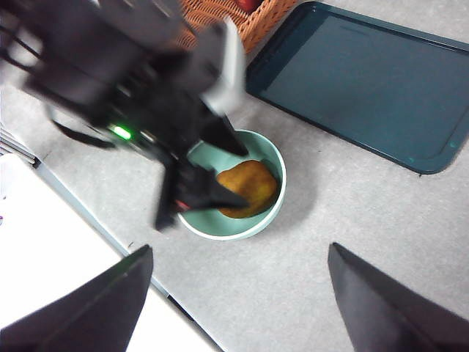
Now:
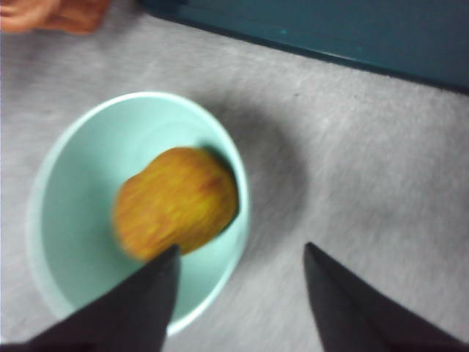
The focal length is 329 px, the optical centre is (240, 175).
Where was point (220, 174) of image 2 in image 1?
[272, 177]
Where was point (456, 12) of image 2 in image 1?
[410, 127]
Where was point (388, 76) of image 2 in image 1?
[370, 152]
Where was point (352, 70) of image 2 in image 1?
[352, 145]
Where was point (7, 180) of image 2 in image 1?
[138, 162]
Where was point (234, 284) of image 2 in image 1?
[263, 242]
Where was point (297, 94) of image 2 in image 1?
[319, 151]
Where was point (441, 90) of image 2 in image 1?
[396, 164]
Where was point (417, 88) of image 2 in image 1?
[384, 160]
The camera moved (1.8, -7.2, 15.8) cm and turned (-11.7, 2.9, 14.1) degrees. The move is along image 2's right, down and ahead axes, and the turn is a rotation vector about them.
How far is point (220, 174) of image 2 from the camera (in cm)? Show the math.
Same point in image 1: (272, 177)
Lens distortion: small
With the camera's turn undone = (272, 177) rotated by (11.7, -2.9, -14.1) degrees = (247, 104)
Shift in y = 104 - 174 = -70 px
Pixels from centre = 104 - 175 = -71 px
Depth = (focal length * move down - pixels from centre * move ahead) / shift = (329 * (-7.2) - (-71) * 15.8) / (-70) = (-2368.8 - (-1121.8)) / (-70) = -1247 / (-70) = 17.8 cm
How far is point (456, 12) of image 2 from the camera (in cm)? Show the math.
Same point in image 1: (410, 127)
Lens distortion: small
With the camera's turn undone = (410, 127) rotated by (11.7, -2.9, -14.1) degrees = (374, 17)
Shift in x = 374 - 456 = -82 px
Pixels from centre = 374 - 240 = 134 px
Depth = (focal length * move right - pixels from centre * move ahead) / shift = (329 * 1.8 - 134 * 15.8) / (-82) = (592.2 - 2117.2) / (-82) = -1525 / (-82) = 18.6 cm
